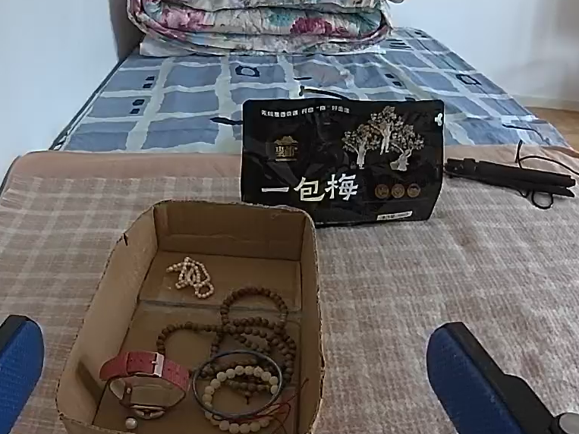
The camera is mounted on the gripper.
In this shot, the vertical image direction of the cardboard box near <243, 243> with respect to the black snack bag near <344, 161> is down.
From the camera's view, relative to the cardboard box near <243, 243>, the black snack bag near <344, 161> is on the right.
